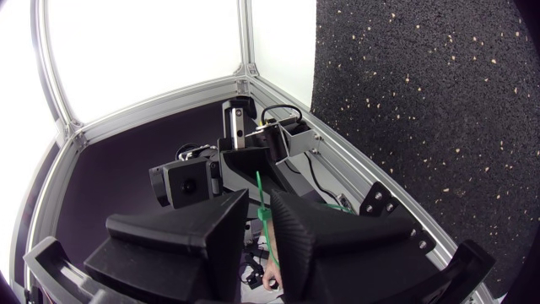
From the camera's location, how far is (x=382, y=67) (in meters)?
0.223

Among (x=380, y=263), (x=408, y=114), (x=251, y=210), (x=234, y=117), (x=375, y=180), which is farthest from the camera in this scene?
(x=375, y=180)

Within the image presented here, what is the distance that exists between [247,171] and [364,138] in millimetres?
238

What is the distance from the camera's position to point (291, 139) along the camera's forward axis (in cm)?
39.2

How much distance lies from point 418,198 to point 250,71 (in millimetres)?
635

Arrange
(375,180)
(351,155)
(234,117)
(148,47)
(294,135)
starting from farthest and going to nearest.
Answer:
(148,47)
(294,135)
(351,155)
(375,180)
(234,117)

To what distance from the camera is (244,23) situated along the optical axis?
0.572 m

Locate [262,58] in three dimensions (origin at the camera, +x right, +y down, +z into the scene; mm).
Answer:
(2, -282, 604)

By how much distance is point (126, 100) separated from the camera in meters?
0.564

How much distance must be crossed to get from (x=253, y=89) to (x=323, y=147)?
14.72 inches

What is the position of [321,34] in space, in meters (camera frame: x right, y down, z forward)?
(0.113, -0.205, 0.310)

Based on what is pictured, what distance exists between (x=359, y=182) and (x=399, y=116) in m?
0.144

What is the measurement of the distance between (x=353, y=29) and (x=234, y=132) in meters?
0.249

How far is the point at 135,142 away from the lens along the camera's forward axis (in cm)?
127.2

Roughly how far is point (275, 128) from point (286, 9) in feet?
0.984

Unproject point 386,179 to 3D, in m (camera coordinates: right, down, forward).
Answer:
(0.206, 0.061, 0.265)

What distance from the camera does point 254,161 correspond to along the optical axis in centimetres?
17.4

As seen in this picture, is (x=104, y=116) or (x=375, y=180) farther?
(x=104, y=116)

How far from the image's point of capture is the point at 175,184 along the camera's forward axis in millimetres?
176

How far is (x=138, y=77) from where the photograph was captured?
54.5cm

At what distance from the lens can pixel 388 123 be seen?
24.8 centimetres

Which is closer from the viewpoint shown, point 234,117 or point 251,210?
point 251,210

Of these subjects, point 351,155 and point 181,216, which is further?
point 351,155
